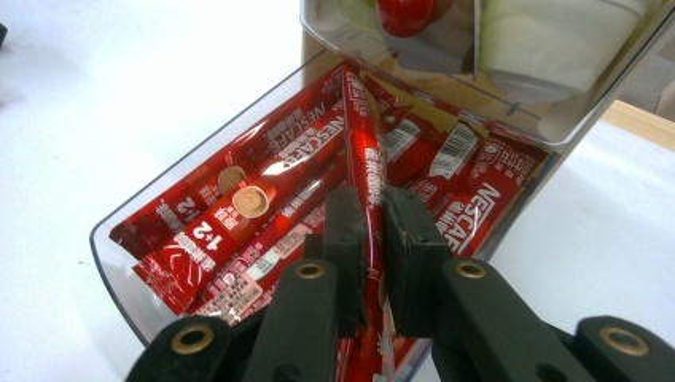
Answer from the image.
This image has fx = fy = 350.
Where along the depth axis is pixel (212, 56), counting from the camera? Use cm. 32.0 cm
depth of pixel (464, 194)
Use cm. 13.8 cm
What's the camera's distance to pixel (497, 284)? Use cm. 6.5 cm
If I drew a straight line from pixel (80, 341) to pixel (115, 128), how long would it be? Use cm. 15.4 cm
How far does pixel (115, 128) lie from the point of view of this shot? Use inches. 9.9 in
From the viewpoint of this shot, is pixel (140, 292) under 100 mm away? no
